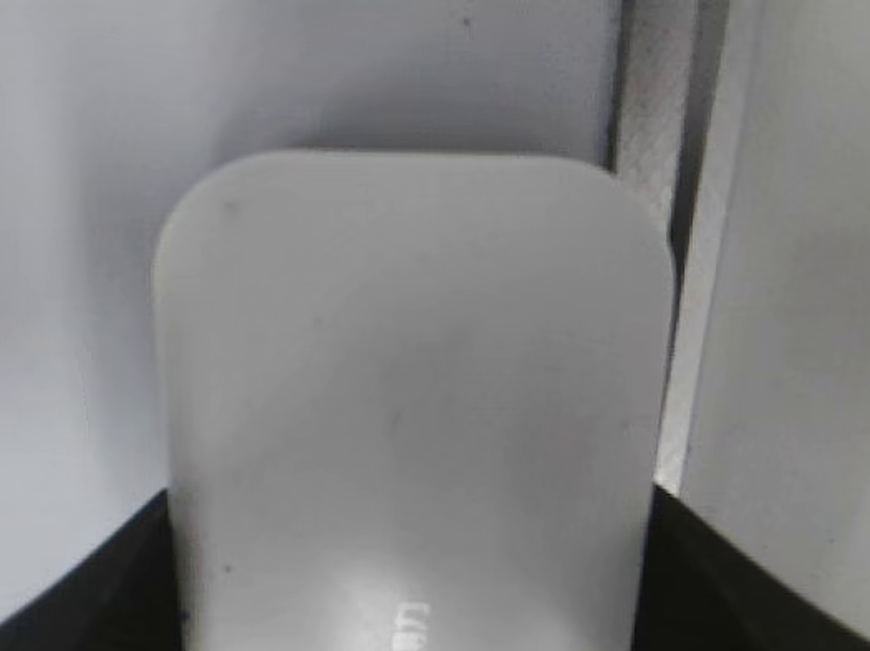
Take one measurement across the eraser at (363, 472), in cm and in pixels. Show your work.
True size: about 5.8 cm
Edge pixels: (171, 472), (650, 472)
Size in pixels = 650 - 171 = 479 px
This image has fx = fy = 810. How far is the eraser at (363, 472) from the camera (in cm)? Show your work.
Distance from the camera = focal length * true size / size in pixels = 810 * 5.8 / 479 = 9.8 cm
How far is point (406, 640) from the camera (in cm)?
10.3
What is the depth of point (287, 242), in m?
0.089
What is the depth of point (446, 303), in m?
0.091
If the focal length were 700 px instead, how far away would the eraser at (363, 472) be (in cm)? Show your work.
Distance from the camera = focal length * true size / size in pixels = 700 * 5.8 / 479 = 8.5 cm
